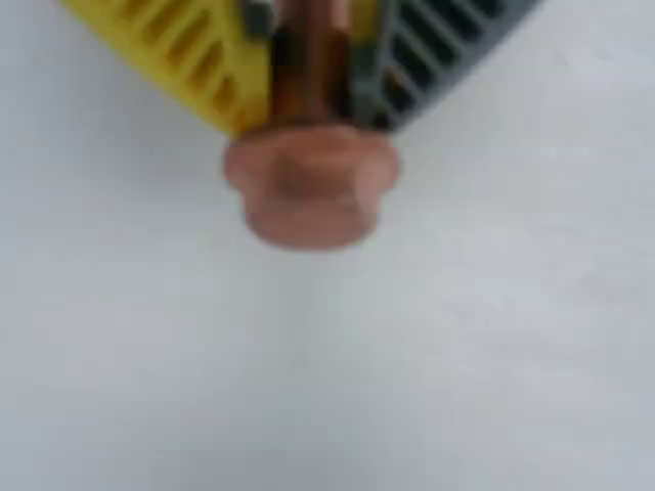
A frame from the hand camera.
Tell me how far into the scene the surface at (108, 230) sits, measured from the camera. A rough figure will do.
The surface at (108, 230) sits about 7 inches away.

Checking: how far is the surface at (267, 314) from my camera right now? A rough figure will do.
That's 7 inches.

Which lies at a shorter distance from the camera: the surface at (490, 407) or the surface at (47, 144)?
The surface at (490, 407), I think.

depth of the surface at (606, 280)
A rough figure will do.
Roughly 8 inches.

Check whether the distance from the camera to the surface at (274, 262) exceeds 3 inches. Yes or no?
yes

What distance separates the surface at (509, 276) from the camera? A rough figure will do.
Approximately 8 inches.

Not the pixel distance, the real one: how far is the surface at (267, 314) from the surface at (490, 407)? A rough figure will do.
Estimated: 3 inches.

